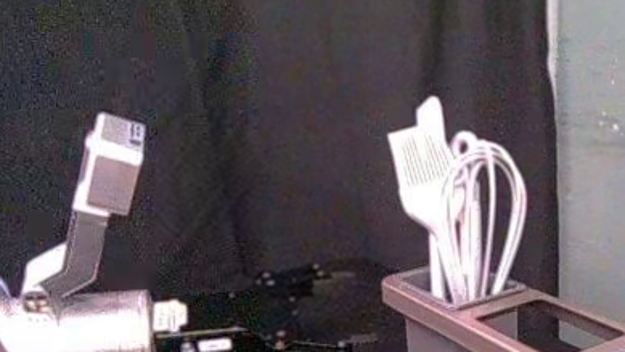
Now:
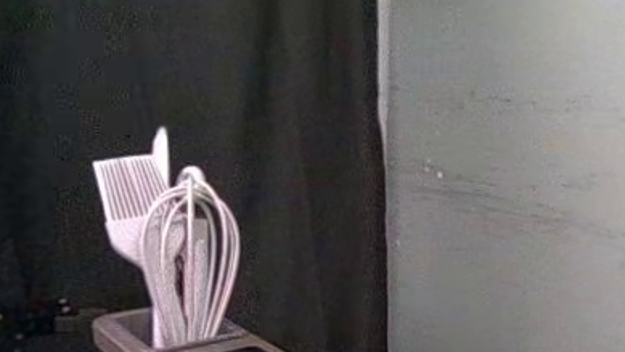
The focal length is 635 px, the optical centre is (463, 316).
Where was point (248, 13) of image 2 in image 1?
out of view
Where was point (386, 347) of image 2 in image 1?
hidden
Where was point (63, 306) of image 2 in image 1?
[317, 270]
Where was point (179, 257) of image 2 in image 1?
[457, 219]
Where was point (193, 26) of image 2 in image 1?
[374, 0]
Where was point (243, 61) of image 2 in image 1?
[419, 30]
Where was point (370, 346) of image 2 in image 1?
hidden
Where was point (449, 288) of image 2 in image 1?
out of view
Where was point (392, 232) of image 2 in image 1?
[563, 188]
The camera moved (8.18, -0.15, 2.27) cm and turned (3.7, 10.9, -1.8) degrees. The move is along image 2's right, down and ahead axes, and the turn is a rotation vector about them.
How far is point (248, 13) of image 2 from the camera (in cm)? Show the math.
In image 1: out of view, so can't triangulate
Depth by eye ≈ 83.8 cm
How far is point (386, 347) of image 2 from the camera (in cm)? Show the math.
In image 1: hidden, so can't triangulate
Depth by eye ≈ 105.1 cm
